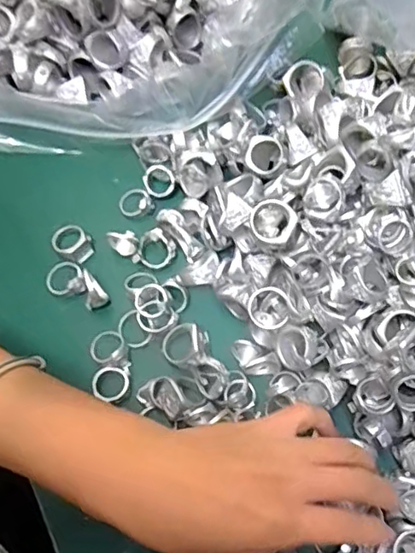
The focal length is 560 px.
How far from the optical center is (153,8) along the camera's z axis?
431mm

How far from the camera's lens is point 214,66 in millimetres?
411

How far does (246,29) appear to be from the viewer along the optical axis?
359 millimetres

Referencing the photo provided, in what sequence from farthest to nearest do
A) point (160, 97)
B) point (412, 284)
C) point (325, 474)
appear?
1. point (160, 97)
2. point (412, 284)
3. point (325, 474)

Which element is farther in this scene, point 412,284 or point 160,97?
point 160,97

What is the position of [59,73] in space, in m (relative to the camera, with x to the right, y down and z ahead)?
(-0.096, -0.132, 0.433)

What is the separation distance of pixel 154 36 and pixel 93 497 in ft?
0.997

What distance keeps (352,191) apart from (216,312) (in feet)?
0.380

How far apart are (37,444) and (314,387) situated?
15.5 centimetres

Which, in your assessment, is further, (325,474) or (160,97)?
(160,97)

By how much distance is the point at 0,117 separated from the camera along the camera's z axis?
0.424 m

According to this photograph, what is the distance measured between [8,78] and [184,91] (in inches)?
4.54

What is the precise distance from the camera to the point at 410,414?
12.05 inches

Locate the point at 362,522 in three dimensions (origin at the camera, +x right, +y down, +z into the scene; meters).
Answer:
(0.077, 0.122, 0.252)

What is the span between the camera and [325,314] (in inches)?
13.04

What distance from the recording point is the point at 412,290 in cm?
28.8

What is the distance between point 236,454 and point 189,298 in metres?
0.138

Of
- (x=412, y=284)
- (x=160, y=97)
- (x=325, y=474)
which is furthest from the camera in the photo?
(x=160, y=97)

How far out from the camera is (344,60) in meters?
0.421

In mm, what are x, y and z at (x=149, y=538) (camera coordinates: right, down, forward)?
(-26, 123, 250)

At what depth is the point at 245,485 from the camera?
9.59 inches

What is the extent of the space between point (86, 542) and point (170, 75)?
30.6 centimetres
